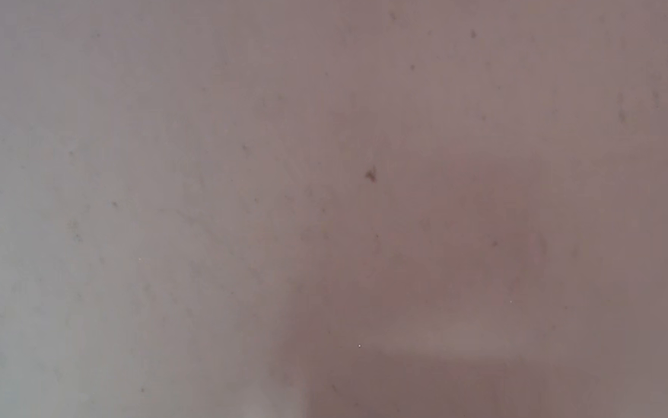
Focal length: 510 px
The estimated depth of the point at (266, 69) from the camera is 112 millimetres.
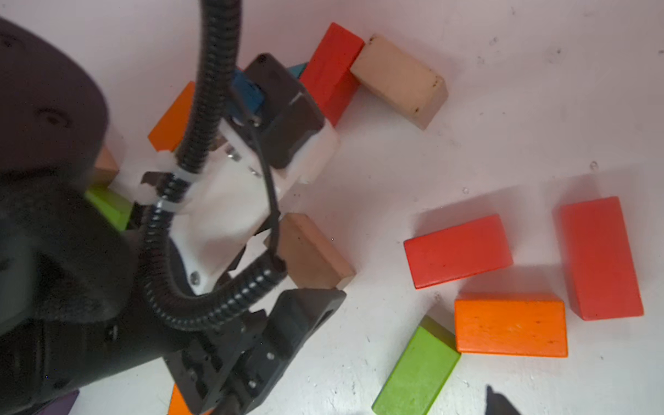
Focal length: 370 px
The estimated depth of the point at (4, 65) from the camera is 103 millimetres.
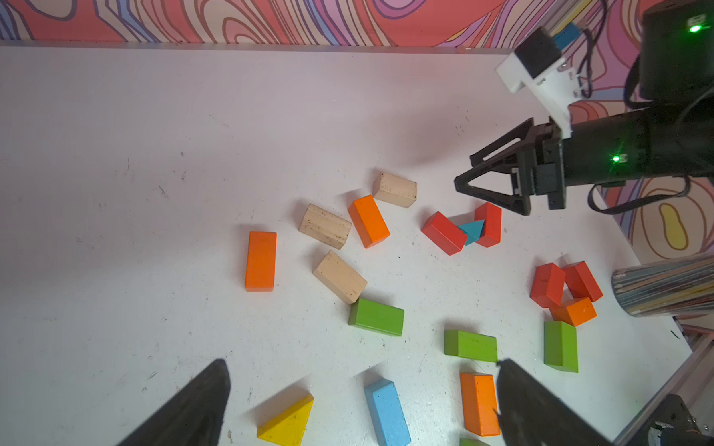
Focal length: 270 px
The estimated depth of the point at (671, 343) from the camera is 493 millimetres.
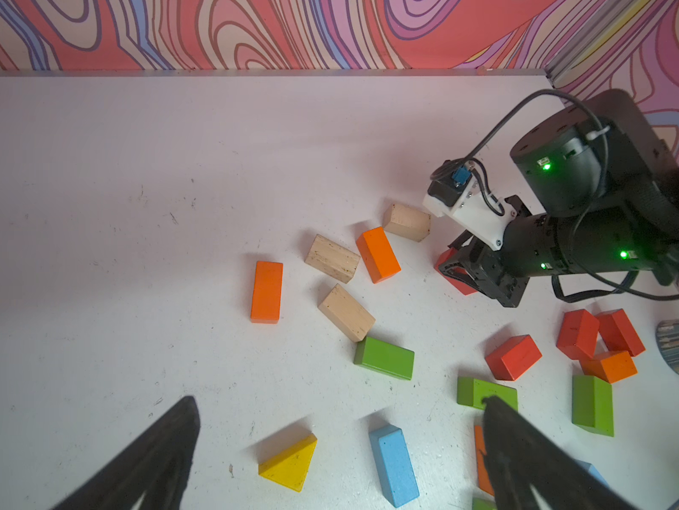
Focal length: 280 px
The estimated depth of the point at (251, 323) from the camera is 318 millimetres.
